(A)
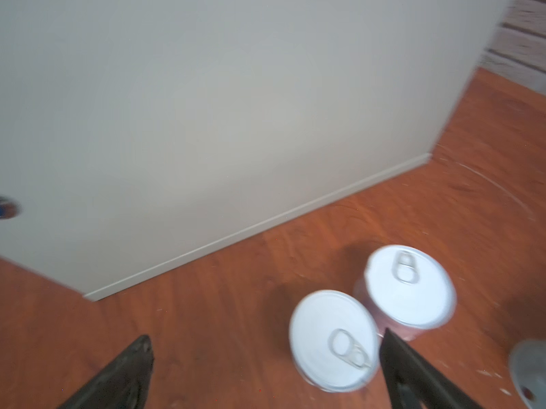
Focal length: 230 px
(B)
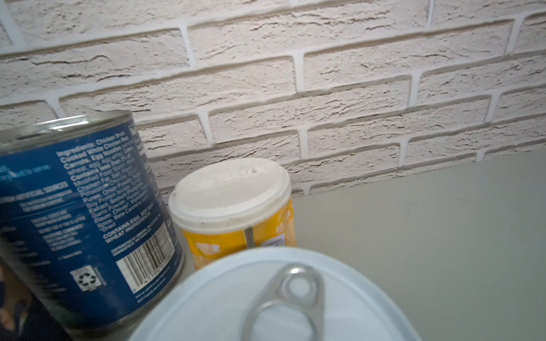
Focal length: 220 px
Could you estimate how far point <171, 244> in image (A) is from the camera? Roughly 0.285 metres from the viewpoint.
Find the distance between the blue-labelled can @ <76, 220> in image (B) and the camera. I'd say 0.107 metres.
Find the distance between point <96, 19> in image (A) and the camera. It's roughly 0.131 metres from the lens.
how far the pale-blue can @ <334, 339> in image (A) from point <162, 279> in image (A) My estimate is 0.236 metres.
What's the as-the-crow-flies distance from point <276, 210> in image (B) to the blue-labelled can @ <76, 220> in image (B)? They're about 0.098 metres apart.
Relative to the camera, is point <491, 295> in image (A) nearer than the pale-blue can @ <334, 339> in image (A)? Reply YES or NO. NO
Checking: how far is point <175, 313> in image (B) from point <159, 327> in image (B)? Estimated: 0.008 metres.
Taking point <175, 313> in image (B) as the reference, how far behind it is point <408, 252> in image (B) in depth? Something like 0.069 metres.
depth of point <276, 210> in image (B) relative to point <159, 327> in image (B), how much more About 0.032 metres.
